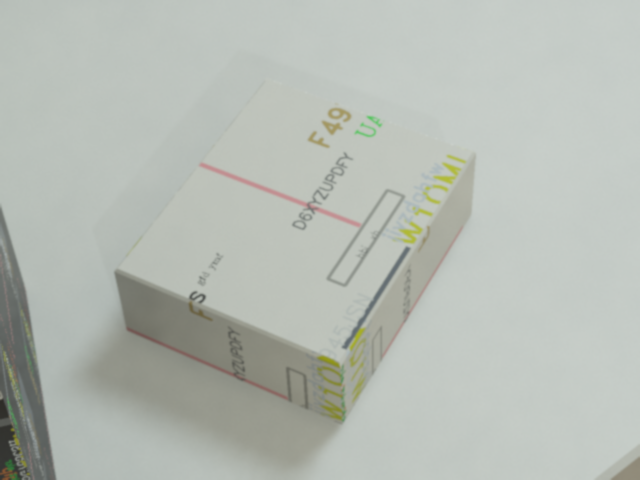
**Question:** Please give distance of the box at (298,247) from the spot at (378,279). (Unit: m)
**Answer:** 0.024

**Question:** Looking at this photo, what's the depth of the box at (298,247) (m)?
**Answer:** 0.394

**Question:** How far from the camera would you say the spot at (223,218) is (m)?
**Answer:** 0.401

